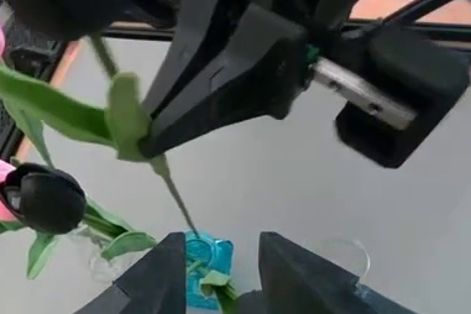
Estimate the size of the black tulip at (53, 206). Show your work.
Physical size ~ 3.9 cm
Endpoints: (16, 169), (74, 227)
Apparent size = sqrt((74 - 16)**2 + (227 - 169)**2) = 82 px
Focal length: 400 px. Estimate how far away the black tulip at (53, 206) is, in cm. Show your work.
Distance from the camera = focal length * physical size / apparent size = 400 * 3.9 / 82 = 19.0 cm
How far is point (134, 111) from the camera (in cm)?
15.4
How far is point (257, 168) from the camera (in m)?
0.563
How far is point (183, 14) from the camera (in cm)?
18.0
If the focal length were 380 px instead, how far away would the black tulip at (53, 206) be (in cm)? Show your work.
Distance from the camera = focal length * physical size / apparent size = 380 * 3.9 / 82 = 18.1 cm
